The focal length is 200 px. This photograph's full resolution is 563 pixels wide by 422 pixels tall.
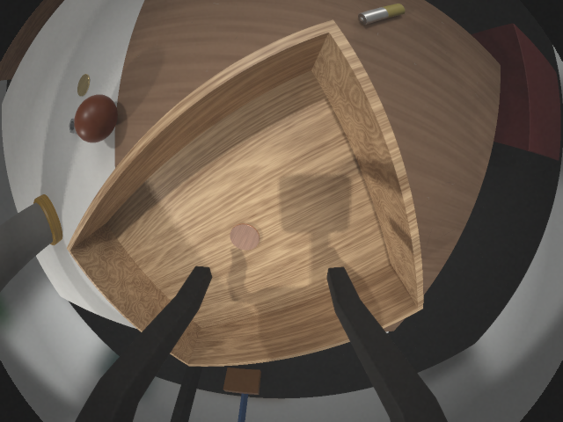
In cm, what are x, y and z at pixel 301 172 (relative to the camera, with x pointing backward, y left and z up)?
(-14.1, -1.4, 2.8)

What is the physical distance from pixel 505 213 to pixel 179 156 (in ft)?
7.979

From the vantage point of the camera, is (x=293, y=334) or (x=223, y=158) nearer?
(x=223, y=158)

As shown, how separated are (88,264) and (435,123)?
0.346 metres

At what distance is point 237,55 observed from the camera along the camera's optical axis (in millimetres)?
109

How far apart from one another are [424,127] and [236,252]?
0.196 metres

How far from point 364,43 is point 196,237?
0.698ft

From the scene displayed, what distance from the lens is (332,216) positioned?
15.4 cm

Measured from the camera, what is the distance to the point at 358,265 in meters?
0.174

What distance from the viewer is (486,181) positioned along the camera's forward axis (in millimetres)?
935

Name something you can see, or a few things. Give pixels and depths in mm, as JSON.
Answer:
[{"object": "bin", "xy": [272, 185], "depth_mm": 145}, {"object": "battery", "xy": [381, 13], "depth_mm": 80}, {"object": "ball", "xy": [96, 118], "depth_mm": 92}, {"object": "coin", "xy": [244, 236], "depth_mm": 161}]

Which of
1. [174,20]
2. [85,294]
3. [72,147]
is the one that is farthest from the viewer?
[85,294]

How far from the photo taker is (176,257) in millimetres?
176

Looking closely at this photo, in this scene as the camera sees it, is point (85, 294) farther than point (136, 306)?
Yes

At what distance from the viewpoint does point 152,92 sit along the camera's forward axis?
11.7cm

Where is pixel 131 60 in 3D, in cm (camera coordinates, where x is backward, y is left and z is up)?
(-10.2, 13.2, 13.3)

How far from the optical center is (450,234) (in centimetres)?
16.3

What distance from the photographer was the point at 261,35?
10.2 centimetres
